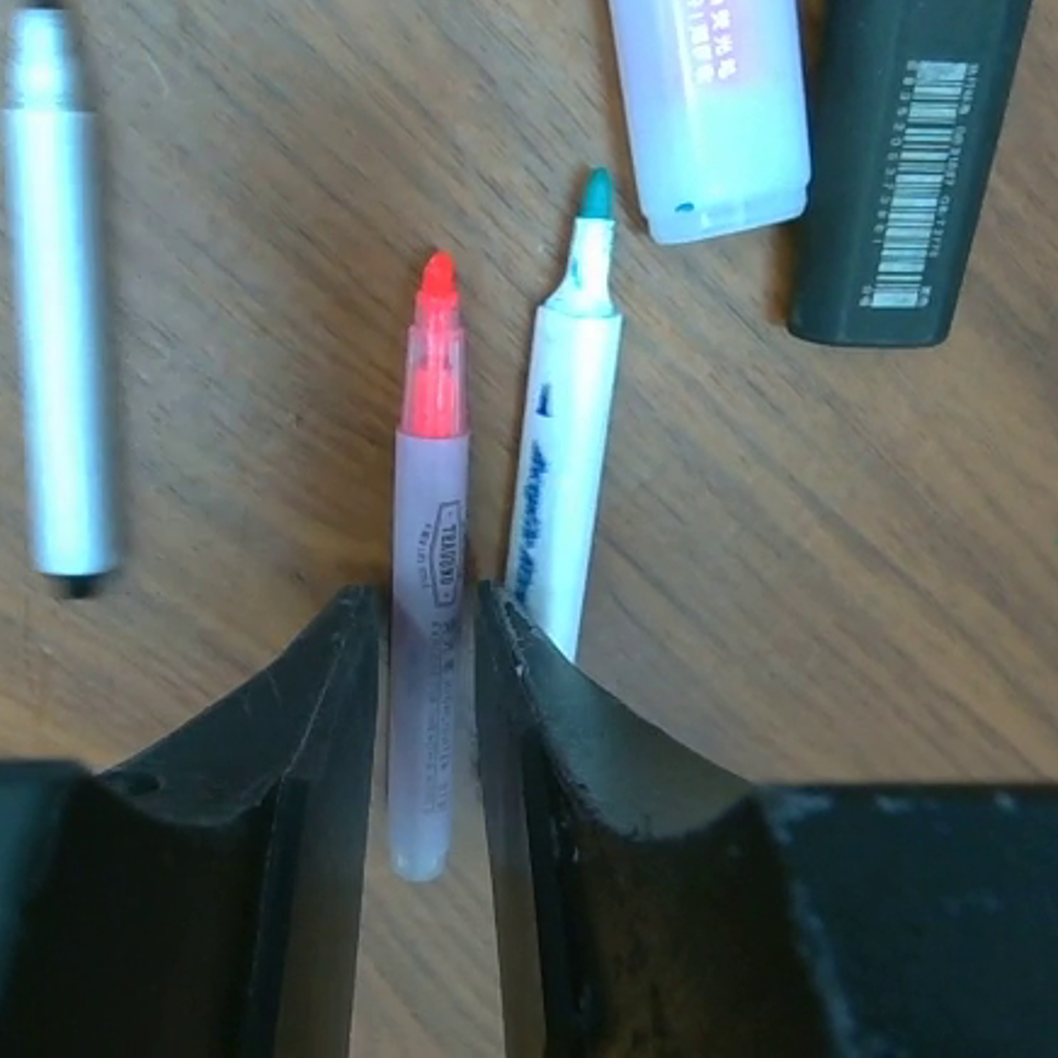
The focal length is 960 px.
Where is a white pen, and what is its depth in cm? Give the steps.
Location: (576, 336)
Edge pixels: (524, 405), (608, 416)
Apparent size = √((608 - 524)² + (416 - 405)²) = 85 px
Physical size ≈ 1.3 cm
Distance = focal length × physical size / apparent size = 960 × 1.3 / 85 = 14.7 cm
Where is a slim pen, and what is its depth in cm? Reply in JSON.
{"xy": [430, 440], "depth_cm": 14.0}
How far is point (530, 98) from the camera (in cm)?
13.5
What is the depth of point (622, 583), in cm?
16.1
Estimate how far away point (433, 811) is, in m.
0.165
